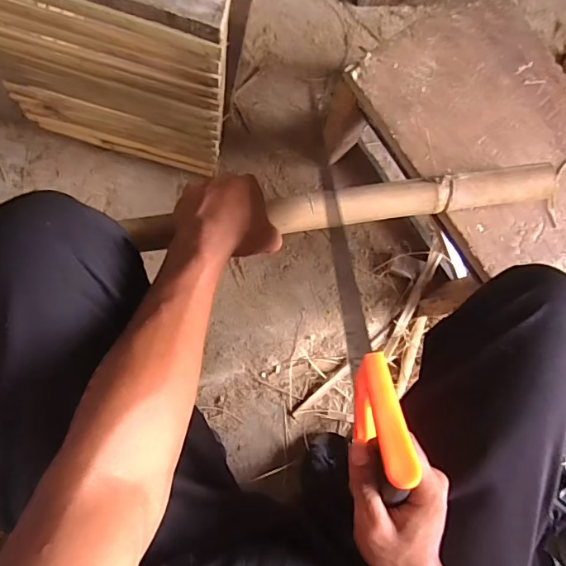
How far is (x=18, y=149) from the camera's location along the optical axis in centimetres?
72.9

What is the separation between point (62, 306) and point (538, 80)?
0.574 metres

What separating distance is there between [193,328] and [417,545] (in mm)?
233

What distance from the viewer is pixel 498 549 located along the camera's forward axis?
39.1cm

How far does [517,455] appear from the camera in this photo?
0.401 m

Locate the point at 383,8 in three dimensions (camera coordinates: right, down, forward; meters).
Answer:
(0.163, -0.437, 0.826)

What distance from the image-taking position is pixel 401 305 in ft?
2.432

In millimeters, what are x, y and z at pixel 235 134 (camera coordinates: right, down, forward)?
(-74, -226, 770)

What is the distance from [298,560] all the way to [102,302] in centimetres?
26.6

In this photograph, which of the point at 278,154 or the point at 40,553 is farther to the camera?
the point at 278,154

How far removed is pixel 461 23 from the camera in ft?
1.910

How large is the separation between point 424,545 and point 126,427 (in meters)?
0.231

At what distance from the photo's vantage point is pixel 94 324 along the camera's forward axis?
38.4cm

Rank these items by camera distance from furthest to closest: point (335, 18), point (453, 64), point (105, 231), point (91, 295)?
point (335, 18), point (453, 64), point (105, 231), point (91, 295)

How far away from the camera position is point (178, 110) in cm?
58.3

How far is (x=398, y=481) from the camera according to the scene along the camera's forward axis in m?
0.306

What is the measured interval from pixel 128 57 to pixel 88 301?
0.273 m

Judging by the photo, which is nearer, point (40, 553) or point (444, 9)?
point (40, 553)

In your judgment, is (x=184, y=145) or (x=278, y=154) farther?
(x=278, y=154)

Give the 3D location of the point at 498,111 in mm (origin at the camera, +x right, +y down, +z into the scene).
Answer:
(250, -195, 577)

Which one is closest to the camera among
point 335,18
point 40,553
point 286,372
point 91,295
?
point 40,553

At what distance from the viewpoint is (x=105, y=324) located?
0.388 m

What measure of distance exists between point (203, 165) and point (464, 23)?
36.5cm
